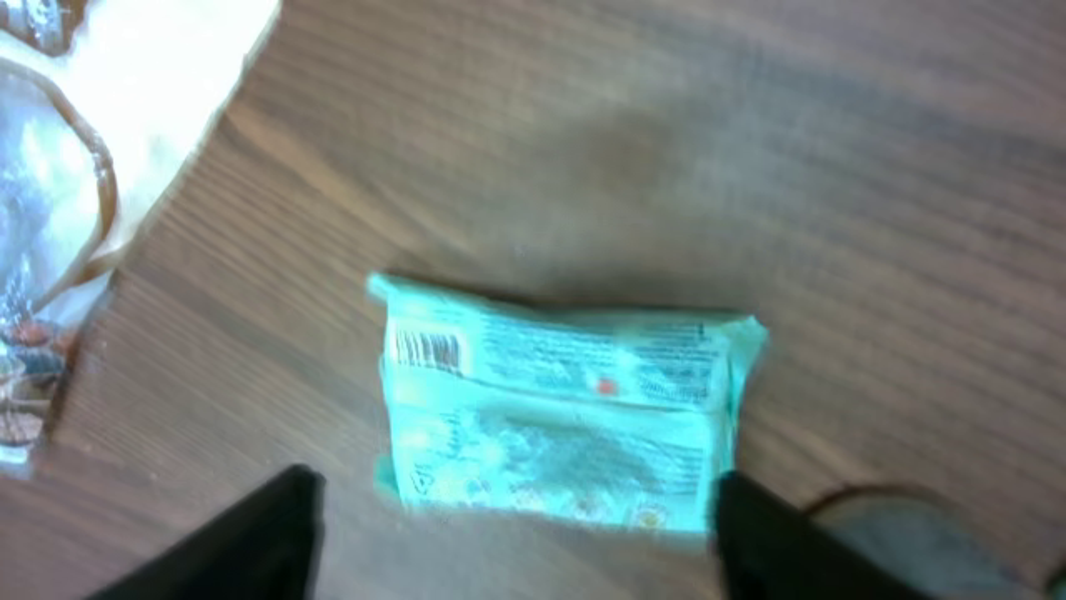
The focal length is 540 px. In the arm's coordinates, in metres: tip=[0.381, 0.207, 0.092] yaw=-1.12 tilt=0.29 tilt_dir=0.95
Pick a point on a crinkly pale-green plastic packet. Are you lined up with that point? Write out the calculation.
Crinkly pale-green plastic packet: pixel (563, 409)
Going straight down, the gripper lands at: (563, 368)
Offset right in the image ≈ 0.000 m
Offset up in the image ≈ -0.014 m
Image right, in the arm's axes = (cos(yaw), sin(yaw)) = (cos(-1.12), sin(-1.12)) = (0.436, -0.900)
Image up, in the arm's axes = (-sin(yaw), cos(yaw)) = (0.900, 0.436)
Move = offset right * image right + offset up * image up = 0.000 * (0.436, -0.900) + (-0.014) * (0.900, 0.436) = (-0.013, -0.006) m
New position = tip + move = (0.381, 0.207) + (-0.013, -0.006) = (0.368, 0.201) m
Distance to move = sqrt((-0.013)^2 + (-0.006)^2) = 0.014 m
Lined up (within 0.02 m)? 0.014 < 0.02, so yes
